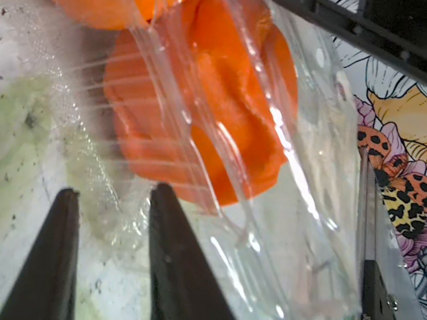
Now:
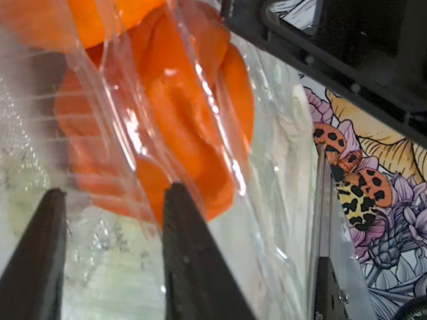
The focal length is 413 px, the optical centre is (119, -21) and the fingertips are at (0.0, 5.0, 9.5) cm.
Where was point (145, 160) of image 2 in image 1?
[196, 127]
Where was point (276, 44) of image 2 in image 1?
[324, 16]
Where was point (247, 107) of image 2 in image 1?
[293, 82]
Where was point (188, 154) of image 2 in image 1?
[235, 126]
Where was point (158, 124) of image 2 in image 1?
[206, 93]
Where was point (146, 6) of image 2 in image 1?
out of view
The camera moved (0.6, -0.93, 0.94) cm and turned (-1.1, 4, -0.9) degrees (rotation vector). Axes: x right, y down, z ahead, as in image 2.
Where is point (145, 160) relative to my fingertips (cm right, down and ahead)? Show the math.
Match in image 1: (196, 127)
Lens distortion: small
Without the rotation = (196, 127) rotated by (1.1, -4, 0.9) degrees = (164, 118)
Disparity in y = 118 - 160 = -42 px
Pixels from centre = 118 - (-21) = 139 px
Depth = (focal length · move down - pixels from centre · move ahead) / disparity = (413 · (-0.93) - 139 · 0.94) / (-42) = (-384.09 - 130.66) / (-42) = -514.75 / (-42) = 12.3 cm
Right of the camera ≈ 0.8 cm
Down from the camera ≈ 5.1 cm
From the fingertips = (right, down, depth) - fingertips = (0.8, 5.1, 12.3) - (0.0, 5.0, 9.5) = (0.8, 0.1, 2.8) cm
Would closing now pinch that exact spot? no
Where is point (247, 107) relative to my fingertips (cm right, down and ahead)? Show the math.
Match in image 1: (293, 82)
Lens distortion: small
Without the rotation = (293, 82) rotated by (1.1, -4, 0.9) degrees = (258, 73)
Disparity in y = 73 - 107 = -34 px
Pixels from centre = 73 - (-21) = 94 px
Depth = (focal length · move down - pixels from centre · move ahead) / disparity = (413 · (-0.93) - 94 · 0.94) / (-34) = (-384.09 - 88.36) / (-34) = -472.45 / (-34) = 13.9 cm
Right of the camera ≈ 4.3 cm
Down from the camera ≈ 4.0 cm
From the fingertips = (right, down, depth) - fingertips = (4.3, 4.0, 13.9) - (0.0, 5.0, 9.5) = (4.3, -1.0, 4.4) cm
Would closing now pinch that exact spot? no
